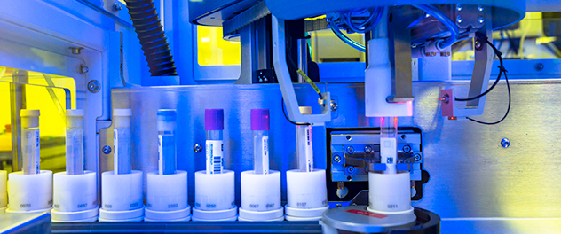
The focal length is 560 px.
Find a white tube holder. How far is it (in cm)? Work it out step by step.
Position in the image: (167, 197)
Edges: (167, 175), (167, 220)
Apparent size = 220 - 175 = 45 px
Real size ≈ 3.7 cm
Depth = focal length * real size / apparent size = 560 * 3.7 / 45 = 46.0 cm
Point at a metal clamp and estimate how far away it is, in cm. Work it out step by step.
Position in the image: (288, 81)
Edges: (272, 16), (313, 124)
Apparent size = sqrt((313 - 272)^2 + (124 - 16)^2) = 116 px
Real size ≈ 9.0 cm
Depth = focal length * real size / apparent size = 560 * 9.0 / 116 = 43.4 cm
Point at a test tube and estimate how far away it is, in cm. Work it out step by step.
Position in the image: (75, 142)
Edges: (75, 110), (75, 174)
Apparent size = 174 - 110 = 64 px
Real size ≈ 5.5 cm
Depth = focal length * real size / apparent size = 560 * 5.5 / 64 = 48.1 cm
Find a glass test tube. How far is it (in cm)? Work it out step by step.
Position in the image: (167, 141)
Edges: (166, 109), (167, 174)
Apparent size = sqrt((167 - 166)^2 + (174 - 109)^2) = 65 px
Real size ≈ 5.5 cm
Depth = focal length * real size / apparent size = 560 * 5.5 / 65 = 47.4 cm
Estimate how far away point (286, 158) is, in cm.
49.6
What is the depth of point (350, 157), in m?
0.483
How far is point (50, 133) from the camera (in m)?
0.522
